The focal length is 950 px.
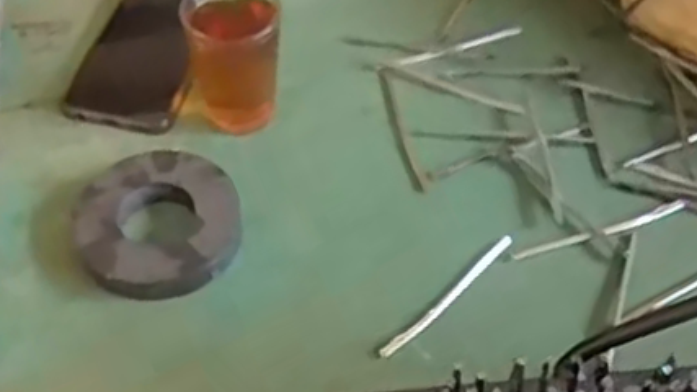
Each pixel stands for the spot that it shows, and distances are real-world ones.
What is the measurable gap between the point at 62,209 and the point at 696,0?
41.3 centimetres

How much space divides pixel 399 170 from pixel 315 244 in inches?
2.91

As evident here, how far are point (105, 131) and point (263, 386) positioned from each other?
210 millimetres

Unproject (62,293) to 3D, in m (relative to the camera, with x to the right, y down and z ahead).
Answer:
(-0.158, 0.053, 0.514)

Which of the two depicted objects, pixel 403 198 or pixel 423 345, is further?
pixel 403 198

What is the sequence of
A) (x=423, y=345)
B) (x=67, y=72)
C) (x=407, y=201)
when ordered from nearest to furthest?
1. (x=423, y=345)
2. (x=407, y=201)
3. (x=67, y=72)

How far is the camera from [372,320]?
0.51m

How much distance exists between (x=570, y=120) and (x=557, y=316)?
0.489 ft

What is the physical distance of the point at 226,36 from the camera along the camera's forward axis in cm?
55.9

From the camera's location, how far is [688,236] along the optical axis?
556 millimetres

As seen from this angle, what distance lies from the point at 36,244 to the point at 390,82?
24.9cm

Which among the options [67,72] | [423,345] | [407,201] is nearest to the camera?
[423,345]

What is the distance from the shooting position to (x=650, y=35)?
0.66 meters

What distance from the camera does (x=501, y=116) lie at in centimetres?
62.0

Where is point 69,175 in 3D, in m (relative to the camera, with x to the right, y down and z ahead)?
(-0.172, -0.013, 0.578)

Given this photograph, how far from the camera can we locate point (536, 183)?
1.880ft

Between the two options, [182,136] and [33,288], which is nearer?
[33,288]

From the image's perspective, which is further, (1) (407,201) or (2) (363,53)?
(2) (363,53)

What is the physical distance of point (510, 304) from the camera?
1.729 ft

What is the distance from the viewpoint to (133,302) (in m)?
0.51

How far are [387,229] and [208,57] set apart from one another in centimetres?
14.6

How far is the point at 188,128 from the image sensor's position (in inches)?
23.83

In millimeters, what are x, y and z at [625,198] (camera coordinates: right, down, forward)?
(160, 2, 572)
